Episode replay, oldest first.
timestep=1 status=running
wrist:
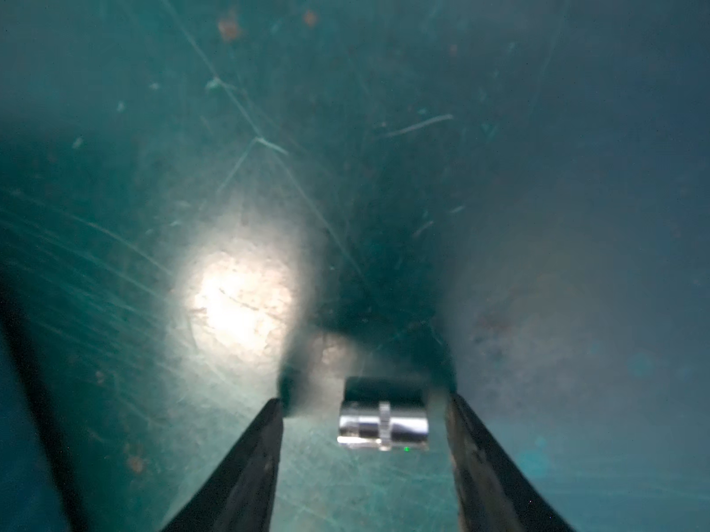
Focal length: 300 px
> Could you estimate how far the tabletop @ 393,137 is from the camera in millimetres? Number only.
69
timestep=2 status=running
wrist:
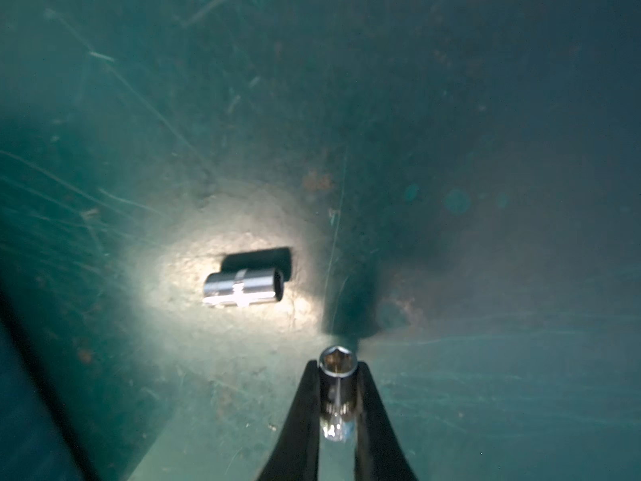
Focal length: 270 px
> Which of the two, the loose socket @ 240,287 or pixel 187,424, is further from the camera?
pixel 187,424
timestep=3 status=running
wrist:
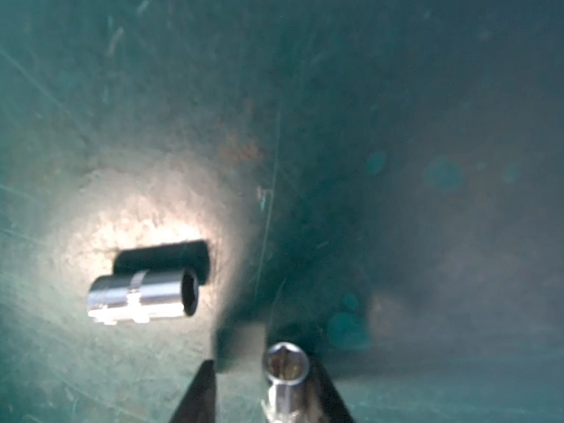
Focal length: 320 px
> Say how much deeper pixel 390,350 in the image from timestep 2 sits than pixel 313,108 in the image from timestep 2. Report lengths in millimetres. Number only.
27
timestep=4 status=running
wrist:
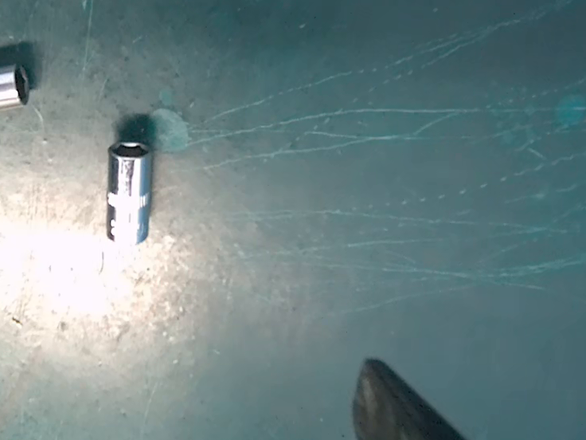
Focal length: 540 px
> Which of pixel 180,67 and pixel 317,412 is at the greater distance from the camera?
pixel 317,412
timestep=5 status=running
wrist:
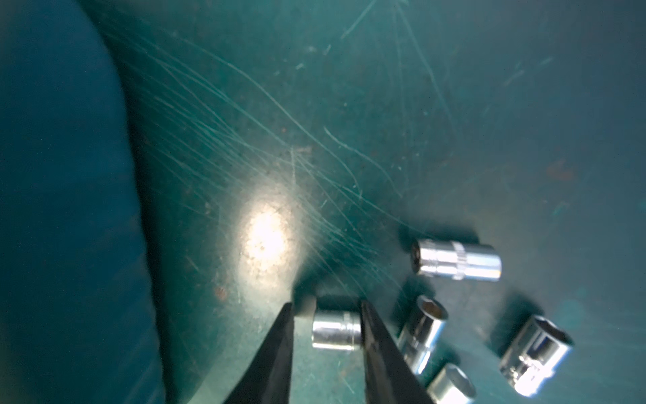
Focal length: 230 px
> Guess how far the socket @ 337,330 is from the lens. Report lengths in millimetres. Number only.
88
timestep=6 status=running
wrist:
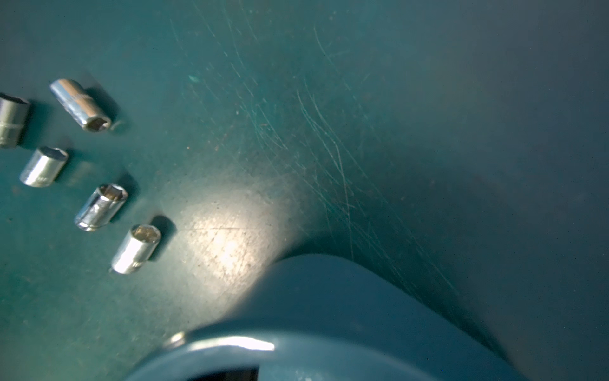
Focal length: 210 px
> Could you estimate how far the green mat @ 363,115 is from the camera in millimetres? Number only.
94
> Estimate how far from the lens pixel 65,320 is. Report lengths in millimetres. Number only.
122
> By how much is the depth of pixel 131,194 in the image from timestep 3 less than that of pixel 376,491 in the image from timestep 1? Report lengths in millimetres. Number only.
33
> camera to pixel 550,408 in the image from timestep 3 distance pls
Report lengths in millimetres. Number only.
99
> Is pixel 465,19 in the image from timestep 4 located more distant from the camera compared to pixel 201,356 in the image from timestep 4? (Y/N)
N
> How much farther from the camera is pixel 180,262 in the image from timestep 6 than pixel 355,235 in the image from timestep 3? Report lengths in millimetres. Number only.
29
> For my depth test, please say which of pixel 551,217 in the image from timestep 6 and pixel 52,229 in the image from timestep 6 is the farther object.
pixel 52,229 in the image from timestep 6
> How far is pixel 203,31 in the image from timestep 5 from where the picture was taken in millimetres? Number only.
72
